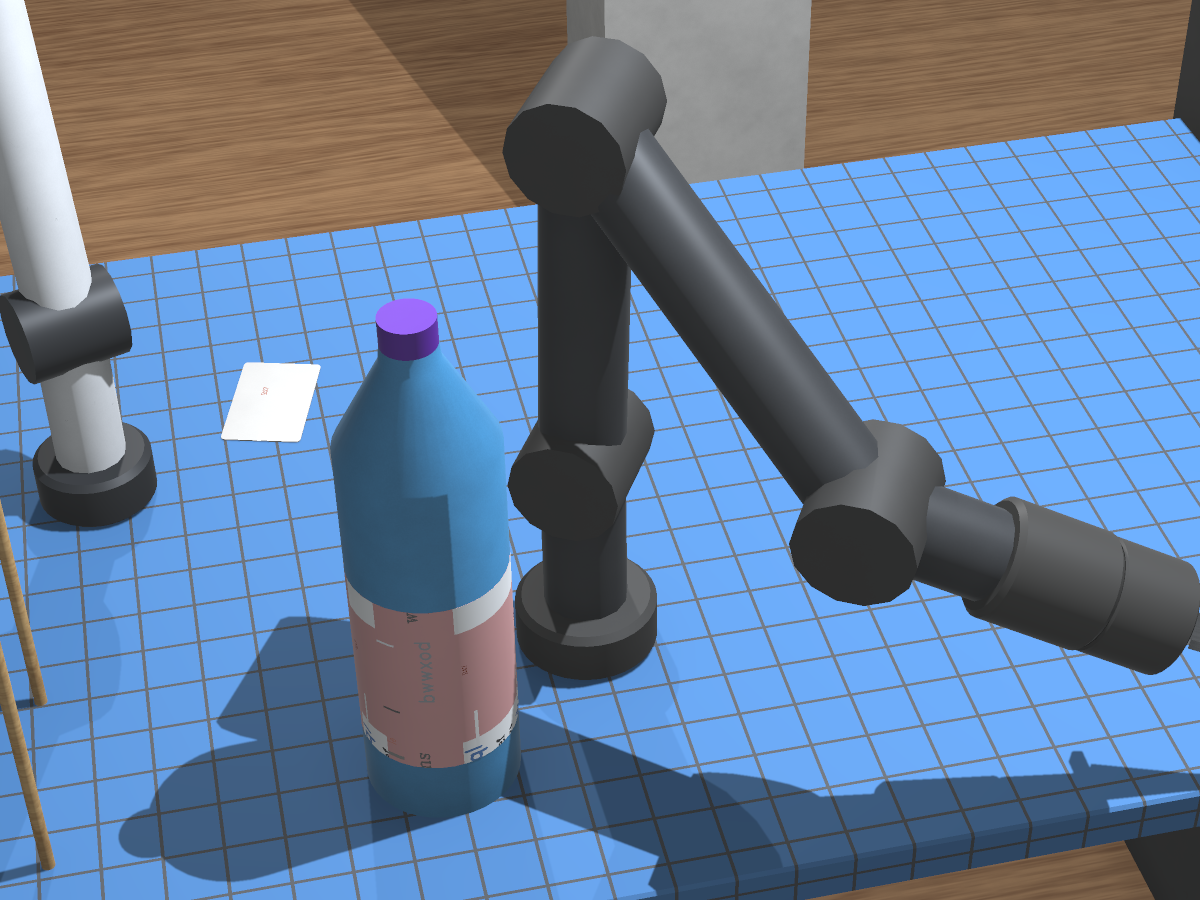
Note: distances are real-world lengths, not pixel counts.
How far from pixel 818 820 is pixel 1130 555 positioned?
0.769 ft

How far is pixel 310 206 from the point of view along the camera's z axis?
10.186 feet

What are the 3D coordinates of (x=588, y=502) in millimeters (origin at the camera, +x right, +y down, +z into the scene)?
(-6, 29, 1281)

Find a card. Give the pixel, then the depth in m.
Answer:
[271, 402], 1.579 m

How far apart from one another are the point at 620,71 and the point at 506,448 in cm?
43.0

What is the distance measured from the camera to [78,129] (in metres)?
3.269

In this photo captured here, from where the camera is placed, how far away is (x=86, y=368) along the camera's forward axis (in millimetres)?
1422

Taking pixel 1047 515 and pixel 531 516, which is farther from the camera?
pixel 531 516

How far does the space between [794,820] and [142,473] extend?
0.485 metres

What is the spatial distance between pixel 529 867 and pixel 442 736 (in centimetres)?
8.7

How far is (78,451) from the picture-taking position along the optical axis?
4.784 feet

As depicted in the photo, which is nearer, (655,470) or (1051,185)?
(655,470)

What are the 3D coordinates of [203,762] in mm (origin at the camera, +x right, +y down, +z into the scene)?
(-226, 178, 1320)

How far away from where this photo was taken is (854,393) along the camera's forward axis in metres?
1.577

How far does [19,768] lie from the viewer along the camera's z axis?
3.967 feet

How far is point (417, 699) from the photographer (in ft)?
4.025

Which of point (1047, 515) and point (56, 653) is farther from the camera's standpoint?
point (56, 653)

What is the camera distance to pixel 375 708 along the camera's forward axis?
1248mm
